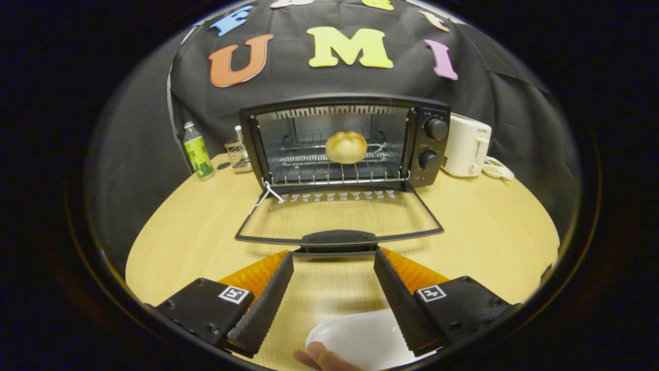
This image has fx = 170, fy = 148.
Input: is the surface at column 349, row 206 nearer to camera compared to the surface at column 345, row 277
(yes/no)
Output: No.
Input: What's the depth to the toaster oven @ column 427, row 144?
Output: 230 millimetres.
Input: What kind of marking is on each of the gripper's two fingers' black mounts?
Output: A black and white square marker
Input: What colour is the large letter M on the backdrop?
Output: Yellow
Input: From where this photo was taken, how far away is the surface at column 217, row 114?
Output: 501 millimetres.
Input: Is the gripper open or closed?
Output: Open
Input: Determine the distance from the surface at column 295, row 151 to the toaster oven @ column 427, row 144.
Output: 297 millimetres.
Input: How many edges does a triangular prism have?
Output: Nine
